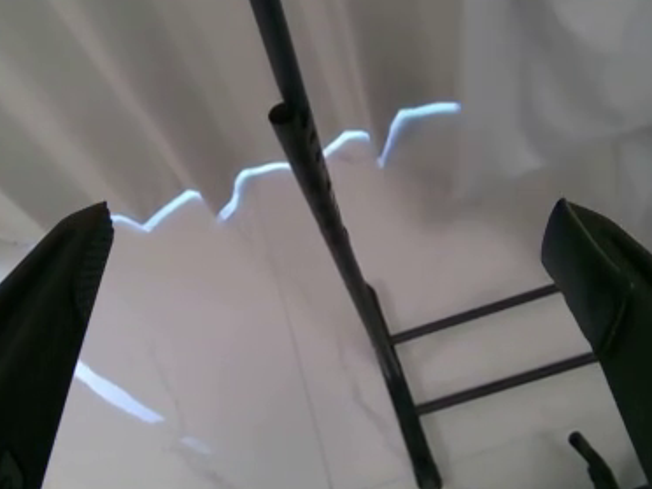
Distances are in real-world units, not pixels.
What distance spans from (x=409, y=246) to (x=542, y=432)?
1.423 feet

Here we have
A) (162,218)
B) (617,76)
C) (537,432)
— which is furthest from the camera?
(162,218)

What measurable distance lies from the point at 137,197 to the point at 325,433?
2.306ft

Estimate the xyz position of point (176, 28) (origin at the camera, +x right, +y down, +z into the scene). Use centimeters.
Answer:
(-27.9, -40.1, 103.4)

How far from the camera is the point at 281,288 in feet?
4.058

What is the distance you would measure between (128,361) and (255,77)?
2.183ft

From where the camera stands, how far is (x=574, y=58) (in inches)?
22.59

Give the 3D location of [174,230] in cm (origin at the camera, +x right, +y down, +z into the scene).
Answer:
(-37.0, -3.4, 136.6)

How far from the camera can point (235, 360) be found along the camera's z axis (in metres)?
1.173

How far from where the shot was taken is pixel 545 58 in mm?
589

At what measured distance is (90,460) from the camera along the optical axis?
112.1cm

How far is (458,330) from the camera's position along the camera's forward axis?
111.6 cm

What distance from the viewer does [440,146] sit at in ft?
4.373

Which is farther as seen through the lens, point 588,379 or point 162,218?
point 162,218

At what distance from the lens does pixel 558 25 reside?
1.809 ft

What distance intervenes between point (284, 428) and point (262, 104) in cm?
67.2

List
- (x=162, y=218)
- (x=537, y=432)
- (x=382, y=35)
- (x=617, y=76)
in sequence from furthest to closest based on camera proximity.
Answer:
(x=162, y=218), (x=382, y=35), (x=537, y=432), (x=617, y=76)

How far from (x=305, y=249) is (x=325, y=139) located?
11.03 inches

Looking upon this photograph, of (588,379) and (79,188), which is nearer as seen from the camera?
(588,379)

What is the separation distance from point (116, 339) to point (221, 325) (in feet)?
0.819

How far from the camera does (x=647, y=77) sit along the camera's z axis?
21.96 inches

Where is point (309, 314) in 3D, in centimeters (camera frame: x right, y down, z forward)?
(-3.7, 14.6, 119.6)

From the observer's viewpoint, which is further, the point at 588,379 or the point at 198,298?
the point at 198,298
